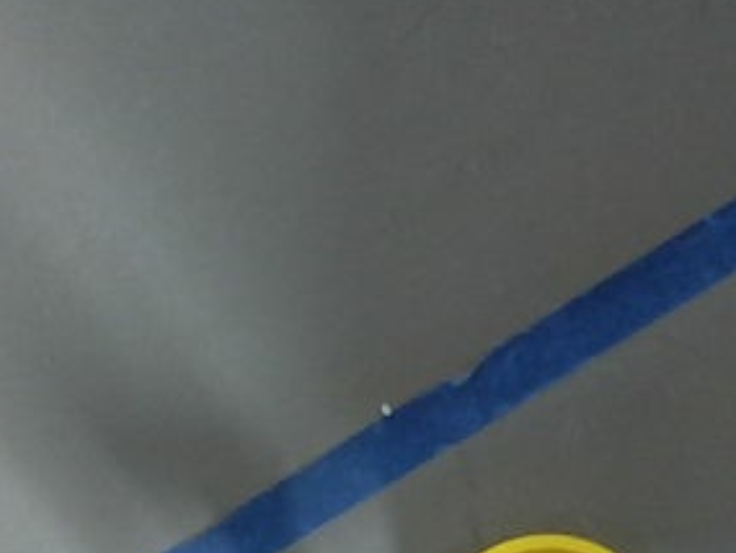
Prompt: What's the distance from my viewpoint to the spot at <300, 399>? Report lengths in cm. Answer in JSON.
Response: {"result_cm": 19.1}

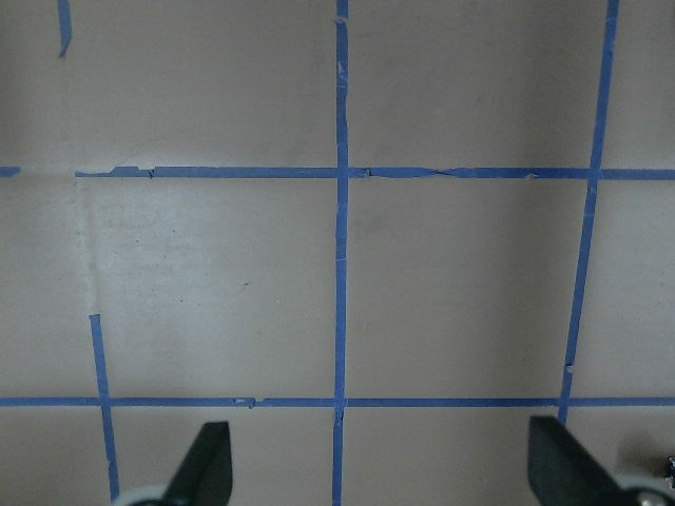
Prompt: What's the distance from my viewpoint to the spot at <426, 152>? Report lengths in cm. Answer in JSON.
Response: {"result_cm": 46.1}

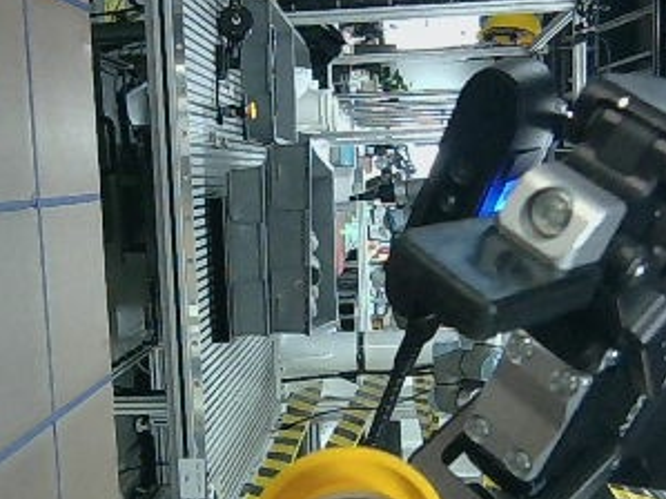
Prompt: What's the distance from my viewpoint to the spot at <165, 23>? Report lengths in cm. Answer in JSON.
Response: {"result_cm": 184.4}

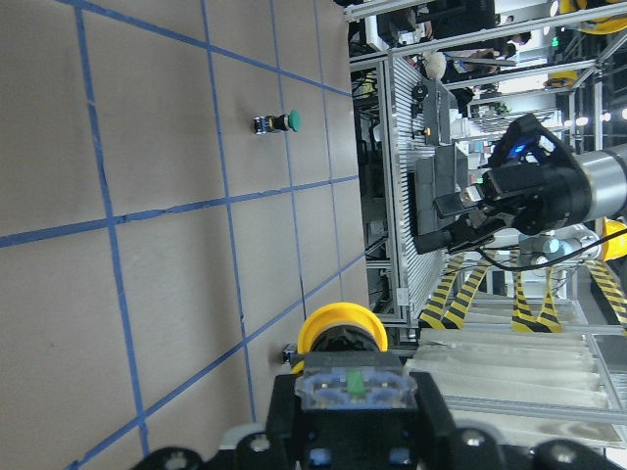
Prompt: What's the distance from my viewpoint to the spot at <31, 413>? Report lengths in cm. Answer in JSON.
Response: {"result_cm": 42.6}

